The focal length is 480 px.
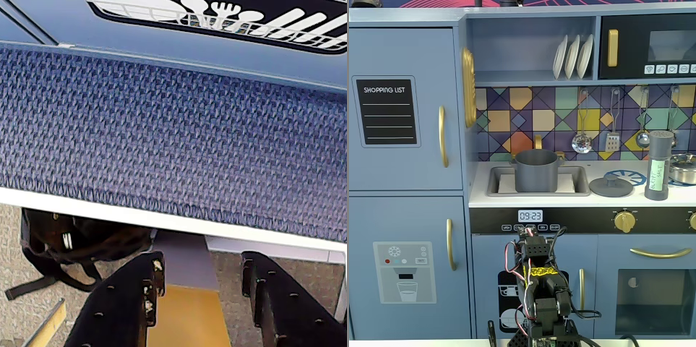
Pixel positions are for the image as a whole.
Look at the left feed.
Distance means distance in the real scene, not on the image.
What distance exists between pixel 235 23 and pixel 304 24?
31 millimetres

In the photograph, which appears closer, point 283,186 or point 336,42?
point 336,42

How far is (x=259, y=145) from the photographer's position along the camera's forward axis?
29.8 centimetres

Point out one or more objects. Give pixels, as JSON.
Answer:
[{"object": "black bag", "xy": [80, 241]}]

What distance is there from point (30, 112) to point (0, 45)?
45 mm

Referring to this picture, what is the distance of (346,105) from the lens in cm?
29.5

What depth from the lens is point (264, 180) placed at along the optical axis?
0.983 feet

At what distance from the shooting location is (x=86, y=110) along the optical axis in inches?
11.70

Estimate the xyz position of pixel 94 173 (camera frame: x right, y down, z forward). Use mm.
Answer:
(-50, 0, 301)

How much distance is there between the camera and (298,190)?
30.0 cm

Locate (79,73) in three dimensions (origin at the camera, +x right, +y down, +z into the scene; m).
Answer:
(-0.058, -0.062, 0.294)

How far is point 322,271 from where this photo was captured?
53.0cm

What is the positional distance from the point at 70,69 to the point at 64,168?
62mm

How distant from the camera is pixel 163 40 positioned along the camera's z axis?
10.04 inches

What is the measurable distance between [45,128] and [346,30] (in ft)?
0.613

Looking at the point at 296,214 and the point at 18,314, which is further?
the point at 18,314

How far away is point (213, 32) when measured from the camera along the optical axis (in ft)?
0.760
